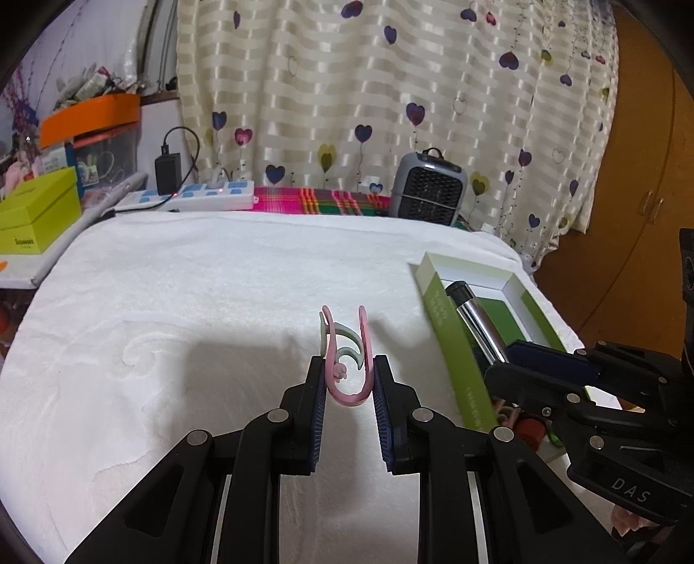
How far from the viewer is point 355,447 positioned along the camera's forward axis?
0.509 feet

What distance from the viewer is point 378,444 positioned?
0.522 feet

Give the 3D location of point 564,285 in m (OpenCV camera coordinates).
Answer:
(0.854, -0.034, 0.786)

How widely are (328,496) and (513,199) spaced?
1031mm

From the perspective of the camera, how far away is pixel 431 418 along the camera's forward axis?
0.073 meters

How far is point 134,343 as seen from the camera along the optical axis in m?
0.166

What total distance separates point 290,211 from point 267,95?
0.299m

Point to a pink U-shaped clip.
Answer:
(349, 398)

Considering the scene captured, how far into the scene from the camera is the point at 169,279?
0.225 metres

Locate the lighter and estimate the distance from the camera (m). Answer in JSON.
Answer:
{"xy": [477, 321], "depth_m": 0.125}

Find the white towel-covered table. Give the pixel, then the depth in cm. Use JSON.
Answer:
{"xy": [195, 295], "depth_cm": 22.0}

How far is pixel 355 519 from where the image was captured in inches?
4.62

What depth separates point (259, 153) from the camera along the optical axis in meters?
0.530

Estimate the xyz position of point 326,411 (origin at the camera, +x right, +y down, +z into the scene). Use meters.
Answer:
(-0.014, 0.080, 0.172)

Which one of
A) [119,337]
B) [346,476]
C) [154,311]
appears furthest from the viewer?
[154,311]

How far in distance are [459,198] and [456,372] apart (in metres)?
0.302

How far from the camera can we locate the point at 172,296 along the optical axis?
0.211 meters

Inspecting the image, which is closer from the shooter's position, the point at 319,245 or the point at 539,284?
the point at 319,245

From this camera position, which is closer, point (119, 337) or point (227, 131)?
point (119, 337)

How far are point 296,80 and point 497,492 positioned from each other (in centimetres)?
66.9
